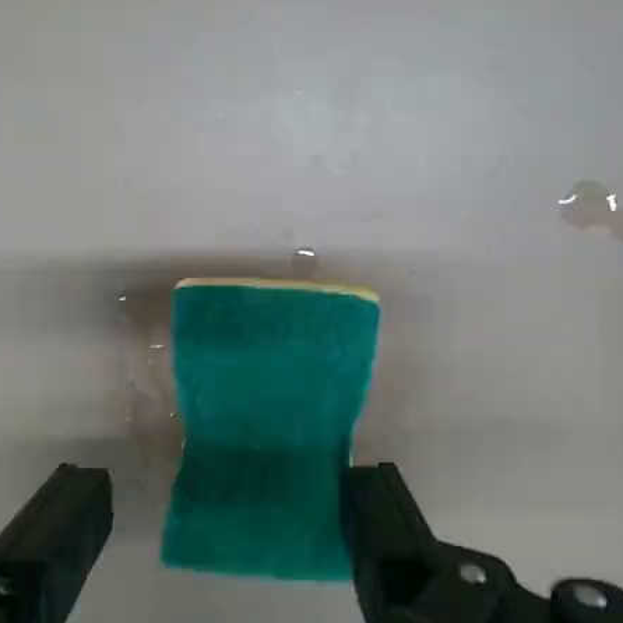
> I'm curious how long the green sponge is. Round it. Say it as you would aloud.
ten centimetres
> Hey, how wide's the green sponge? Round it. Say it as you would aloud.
six centimetres
